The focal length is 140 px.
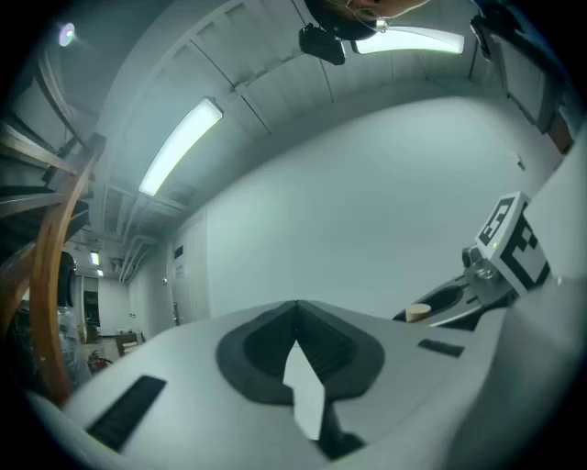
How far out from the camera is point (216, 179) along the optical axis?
41.10 inches

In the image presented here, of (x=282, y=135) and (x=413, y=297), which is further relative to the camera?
(x=282, y=135)

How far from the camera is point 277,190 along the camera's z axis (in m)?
0.773

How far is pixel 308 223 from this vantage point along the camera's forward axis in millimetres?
664

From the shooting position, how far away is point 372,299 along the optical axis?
49.0cm

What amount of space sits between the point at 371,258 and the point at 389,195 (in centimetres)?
30.0

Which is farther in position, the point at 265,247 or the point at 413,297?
the point at 265,247

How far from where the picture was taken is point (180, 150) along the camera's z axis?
595 millimetres

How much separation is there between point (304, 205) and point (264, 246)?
304 millimetres

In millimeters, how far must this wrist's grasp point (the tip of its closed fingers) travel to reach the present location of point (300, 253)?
542

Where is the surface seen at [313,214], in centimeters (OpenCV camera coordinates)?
(9.7, -9.6, 66.4)

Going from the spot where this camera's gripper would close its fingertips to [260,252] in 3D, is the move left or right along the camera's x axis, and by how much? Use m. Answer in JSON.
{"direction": "left", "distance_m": 0.183}

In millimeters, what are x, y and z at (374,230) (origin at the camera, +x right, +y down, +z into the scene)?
(347, -14, 542)

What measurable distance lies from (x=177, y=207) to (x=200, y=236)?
16.43 inches

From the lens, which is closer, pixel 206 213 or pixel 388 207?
pixel 388 207

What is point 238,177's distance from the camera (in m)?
0.936

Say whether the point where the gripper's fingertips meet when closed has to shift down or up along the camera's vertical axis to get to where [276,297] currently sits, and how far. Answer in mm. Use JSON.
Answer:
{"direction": "down", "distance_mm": 264}

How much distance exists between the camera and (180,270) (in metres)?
1.033

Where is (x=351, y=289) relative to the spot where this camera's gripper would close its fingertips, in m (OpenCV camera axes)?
(0.236, 0.180, 0.422)

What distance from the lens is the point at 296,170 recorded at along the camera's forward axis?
751mm

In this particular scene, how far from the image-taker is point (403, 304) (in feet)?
1.434

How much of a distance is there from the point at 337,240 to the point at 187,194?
1.368 meters

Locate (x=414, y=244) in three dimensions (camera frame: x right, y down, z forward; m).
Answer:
(0.501, 0.044, 0.467)

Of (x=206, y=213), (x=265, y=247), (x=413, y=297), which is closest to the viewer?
(x=413, y=297)

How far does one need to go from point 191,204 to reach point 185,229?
0.253 m

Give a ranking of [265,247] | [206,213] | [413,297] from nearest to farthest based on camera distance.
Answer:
[413,297] → [265,247] → [206,213]

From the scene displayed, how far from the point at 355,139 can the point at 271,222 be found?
2.216 ft
